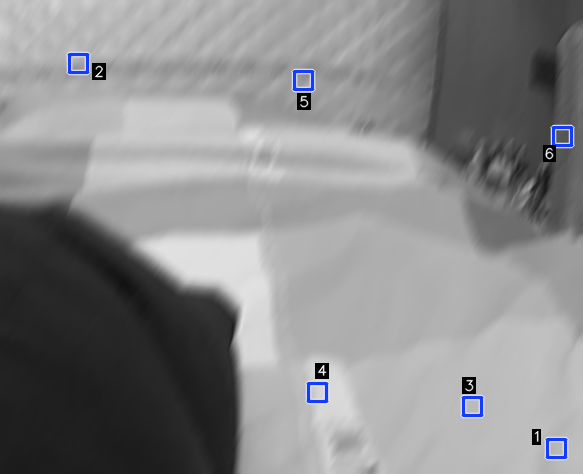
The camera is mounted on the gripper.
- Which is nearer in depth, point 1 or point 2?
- point 1
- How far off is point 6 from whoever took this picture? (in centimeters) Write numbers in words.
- seventy-six centimetres
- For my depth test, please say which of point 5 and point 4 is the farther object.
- point 5
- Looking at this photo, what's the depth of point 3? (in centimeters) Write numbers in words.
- twenty-nine centimetres
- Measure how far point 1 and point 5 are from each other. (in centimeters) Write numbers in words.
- eighty-seven centimetres
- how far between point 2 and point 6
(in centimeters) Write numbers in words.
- eighty-two centimetres
